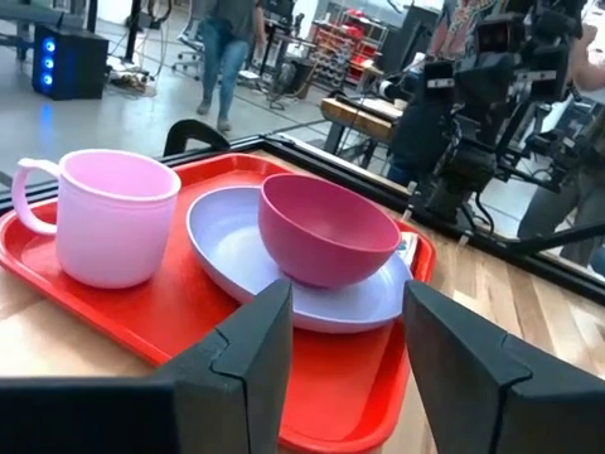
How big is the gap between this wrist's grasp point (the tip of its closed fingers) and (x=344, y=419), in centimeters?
22.0

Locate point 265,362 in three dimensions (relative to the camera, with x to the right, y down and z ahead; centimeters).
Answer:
(-0.6, 2.4, 7.1)

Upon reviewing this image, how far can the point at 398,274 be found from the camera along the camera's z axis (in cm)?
45.8

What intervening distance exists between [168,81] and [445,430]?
200.86 inches

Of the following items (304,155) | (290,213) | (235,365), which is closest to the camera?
(235,365)

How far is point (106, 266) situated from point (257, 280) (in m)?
0.140

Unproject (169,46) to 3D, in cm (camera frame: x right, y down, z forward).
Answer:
(-166.0, -226.2, 516.4)

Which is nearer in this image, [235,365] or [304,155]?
[235,365]

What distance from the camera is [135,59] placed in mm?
4548

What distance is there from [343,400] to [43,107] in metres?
3.505

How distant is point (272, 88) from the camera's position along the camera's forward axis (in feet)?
17.200

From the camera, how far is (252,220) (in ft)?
1.635

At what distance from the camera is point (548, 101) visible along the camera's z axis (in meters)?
0.498

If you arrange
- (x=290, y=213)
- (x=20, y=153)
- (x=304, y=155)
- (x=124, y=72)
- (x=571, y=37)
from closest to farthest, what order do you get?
(x=290, y=213), (x=571, y=37), (x=304, y=155), (x=20, y=153), (x=124, y=72)

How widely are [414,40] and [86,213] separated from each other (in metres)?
3.035

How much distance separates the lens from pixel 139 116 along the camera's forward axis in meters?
3.573

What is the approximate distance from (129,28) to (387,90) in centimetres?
403.1

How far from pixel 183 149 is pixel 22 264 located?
39.0cm

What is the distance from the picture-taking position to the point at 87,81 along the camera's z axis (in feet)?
11.149

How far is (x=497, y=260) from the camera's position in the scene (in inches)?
27.13

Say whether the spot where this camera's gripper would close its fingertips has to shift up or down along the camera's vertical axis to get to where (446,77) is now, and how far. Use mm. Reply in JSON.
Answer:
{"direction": "up", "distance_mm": 234}

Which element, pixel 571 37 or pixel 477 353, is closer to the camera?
pixel 477 353

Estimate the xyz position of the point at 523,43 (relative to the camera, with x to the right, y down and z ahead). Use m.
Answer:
(0.291, -0.241, 0.526)

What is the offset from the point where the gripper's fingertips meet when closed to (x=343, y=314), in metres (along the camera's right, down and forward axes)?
(0.025, 0.064, 0.281)

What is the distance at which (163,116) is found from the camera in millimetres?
3775

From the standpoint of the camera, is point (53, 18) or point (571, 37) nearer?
point (571, 37)

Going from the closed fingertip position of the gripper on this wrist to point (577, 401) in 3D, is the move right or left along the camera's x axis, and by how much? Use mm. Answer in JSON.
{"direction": "right", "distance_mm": 17}
